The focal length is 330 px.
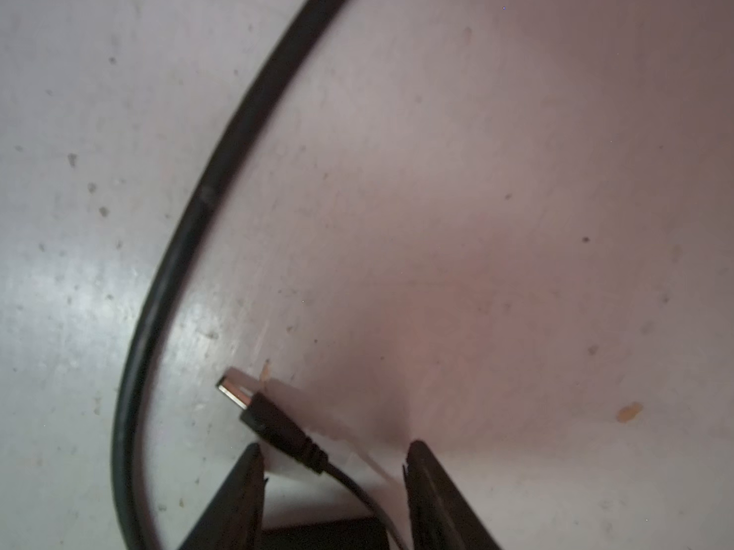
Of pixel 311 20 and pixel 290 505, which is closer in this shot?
pixel 311 20

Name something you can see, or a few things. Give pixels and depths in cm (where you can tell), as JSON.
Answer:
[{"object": "desk", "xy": [543, 180], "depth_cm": 8.5}, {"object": "thick black cable", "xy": [161, 283]}, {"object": "plug", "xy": [273, 422], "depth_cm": 8.9}]

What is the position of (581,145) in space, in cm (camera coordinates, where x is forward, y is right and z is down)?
(8.3, 4.9, -2.8)

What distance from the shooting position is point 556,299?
0.095m

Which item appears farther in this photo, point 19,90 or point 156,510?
point 156,510

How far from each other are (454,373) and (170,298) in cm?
7.7

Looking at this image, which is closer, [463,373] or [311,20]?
[311,20]

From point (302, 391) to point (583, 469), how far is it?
0.311 ft

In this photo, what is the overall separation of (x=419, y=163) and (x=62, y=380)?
104 millimetres

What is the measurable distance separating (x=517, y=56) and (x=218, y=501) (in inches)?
4.34

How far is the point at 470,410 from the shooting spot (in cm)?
10.2

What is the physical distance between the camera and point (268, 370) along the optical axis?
8.8 cm

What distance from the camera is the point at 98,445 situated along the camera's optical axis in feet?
0.285

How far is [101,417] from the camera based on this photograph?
0.085 m

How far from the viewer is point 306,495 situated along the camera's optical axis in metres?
0.103

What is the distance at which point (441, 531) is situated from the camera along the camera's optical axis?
0.069 metres

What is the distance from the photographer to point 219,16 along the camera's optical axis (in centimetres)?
6.3

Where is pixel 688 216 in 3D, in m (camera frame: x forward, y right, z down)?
(0.094, 0.080, -0.014)
